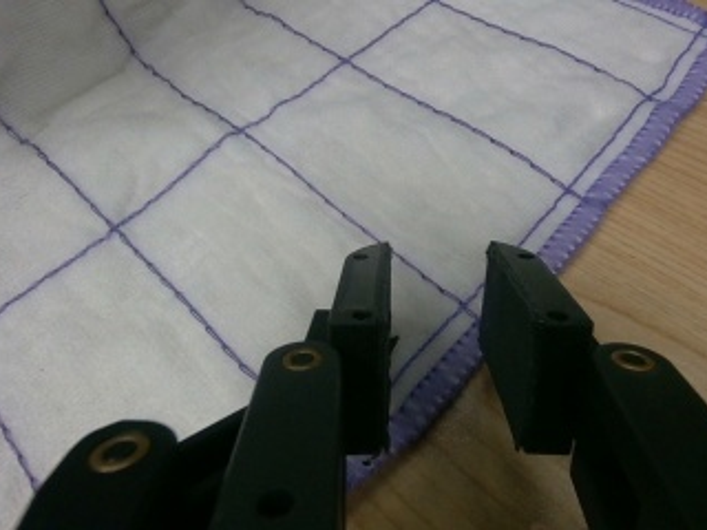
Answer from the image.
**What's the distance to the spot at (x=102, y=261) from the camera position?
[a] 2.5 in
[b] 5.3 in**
b

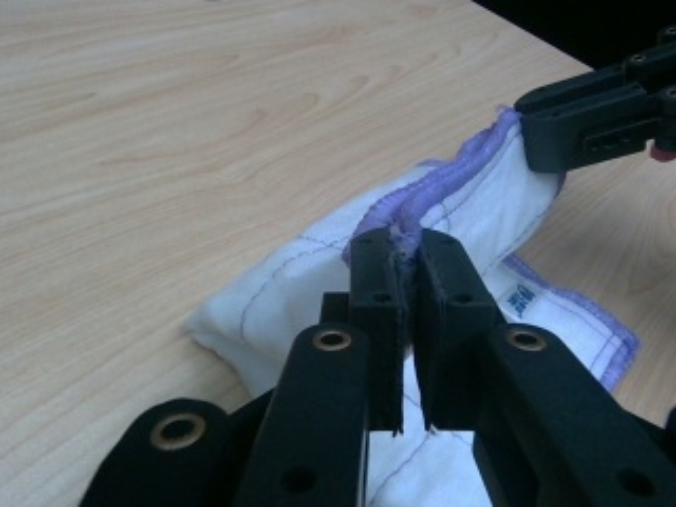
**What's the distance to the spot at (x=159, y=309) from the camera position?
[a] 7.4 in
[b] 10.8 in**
a

